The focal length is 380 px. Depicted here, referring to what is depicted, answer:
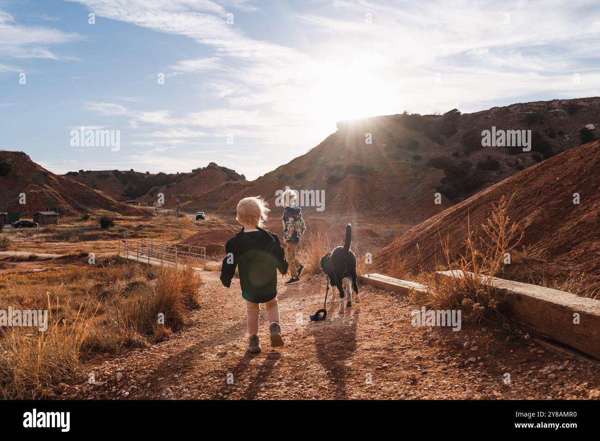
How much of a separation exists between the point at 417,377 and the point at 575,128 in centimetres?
5566

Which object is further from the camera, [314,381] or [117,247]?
[117,247]

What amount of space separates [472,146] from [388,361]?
49.3m

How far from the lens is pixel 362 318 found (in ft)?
16.6

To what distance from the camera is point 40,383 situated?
3.43 metres

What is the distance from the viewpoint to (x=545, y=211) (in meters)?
6.81

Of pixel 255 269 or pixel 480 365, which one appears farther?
pixel 255 269

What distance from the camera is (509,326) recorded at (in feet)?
11.5

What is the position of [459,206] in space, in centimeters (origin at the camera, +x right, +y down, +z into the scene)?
(412, -36, 979)

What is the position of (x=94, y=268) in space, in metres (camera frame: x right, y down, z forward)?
(-10.16, 2.36, 18.80)

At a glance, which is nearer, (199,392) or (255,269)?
(199,392)

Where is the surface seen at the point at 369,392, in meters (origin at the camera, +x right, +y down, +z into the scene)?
(0.54, 1.33, 2.93)

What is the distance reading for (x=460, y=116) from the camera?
2239 inches

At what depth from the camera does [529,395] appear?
2641 millimetres

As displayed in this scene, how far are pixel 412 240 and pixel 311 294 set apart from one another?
3355mm

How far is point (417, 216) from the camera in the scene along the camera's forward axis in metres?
36.5

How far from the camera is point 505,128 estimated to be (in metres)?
50.9

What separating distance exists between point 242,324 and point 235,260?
5.87ft

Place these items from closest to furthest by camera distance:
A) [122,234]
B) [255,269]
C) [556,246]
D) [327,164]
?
[255,269]
[556,246]
[122,234]
[327,164]

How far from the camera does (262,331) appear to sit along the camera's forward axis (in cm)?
514

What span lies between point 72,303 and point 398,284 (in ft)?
32.6

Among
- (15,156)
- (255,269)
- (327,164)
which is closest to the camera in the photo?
(255,269)
